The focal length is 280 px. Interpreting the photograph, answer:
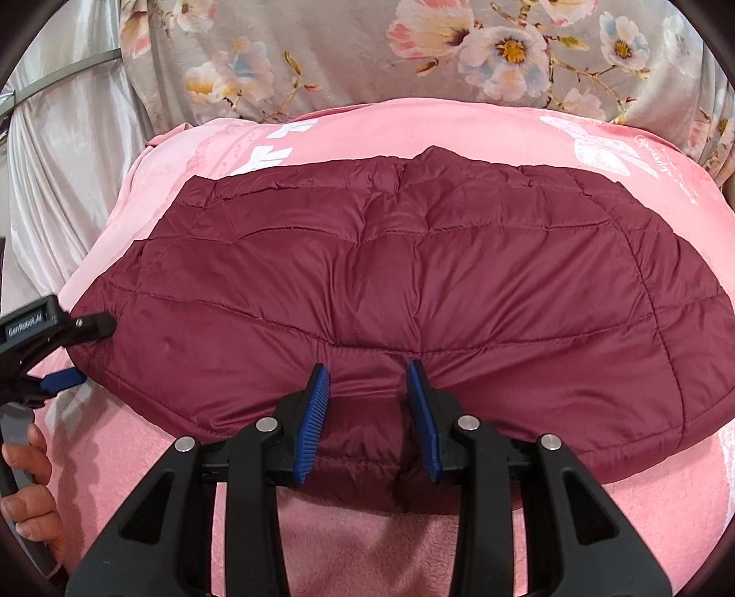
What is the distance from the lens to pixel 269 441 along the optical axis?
2.71 inches

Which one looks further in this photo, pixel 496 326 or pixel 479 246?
pixel 479 246

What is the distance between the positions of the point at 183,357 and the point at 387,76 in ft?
2.048

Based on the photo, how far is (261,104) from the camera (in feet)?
1.811

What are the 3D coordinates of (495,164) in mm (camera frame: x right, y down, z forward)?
(114, -118, 211)

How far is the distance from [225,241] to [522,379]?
20.6 cm

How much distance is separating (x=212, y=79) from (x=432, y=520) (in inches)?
33.51

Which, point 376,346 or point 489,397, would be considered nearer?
point 489,397

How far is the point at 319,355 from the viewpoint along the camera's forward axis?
13.0 cm

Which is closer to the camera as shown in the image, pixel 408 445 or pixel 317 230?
pixel 408 445

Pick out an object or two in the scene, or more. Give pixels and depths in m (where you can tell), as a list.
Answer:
- grey floral sheet (414, 51)
- pink blanket (414, 133): 0.394 m
- maroon quilted jacket (391, 285): 0.138 m

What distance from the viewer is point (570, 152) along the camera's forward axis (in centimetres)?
31.1

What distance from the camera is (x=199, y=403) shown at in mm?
115

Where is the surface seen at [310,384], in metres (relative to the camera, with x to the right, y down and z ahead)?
(-0.021, 0.032, 0.100)

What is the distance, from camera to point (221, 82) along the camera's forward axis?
18.88 inches

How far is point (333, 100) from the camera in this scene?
0.537 m

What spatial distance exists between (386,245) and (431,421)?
0.338 feet

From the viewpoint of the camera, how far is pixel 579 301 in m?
0.118
